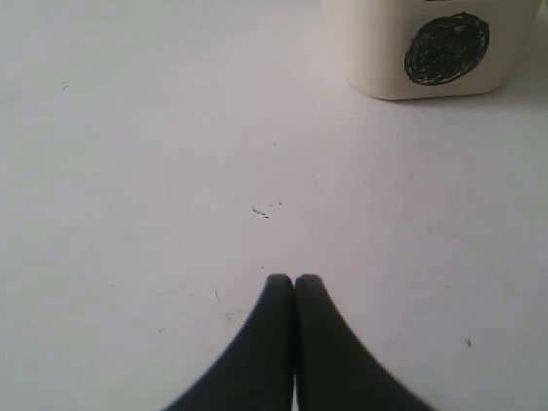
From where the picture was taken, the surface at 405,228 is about 0.32m away.
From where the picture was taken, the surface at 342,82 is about 0.45m away.
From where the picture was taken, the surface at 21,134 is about 0.41m away.
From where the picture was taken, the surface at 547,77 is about 0.45m away.
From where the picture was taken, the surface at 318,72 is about 0.47m away.
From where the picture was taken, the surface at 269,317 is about 0.09m away.
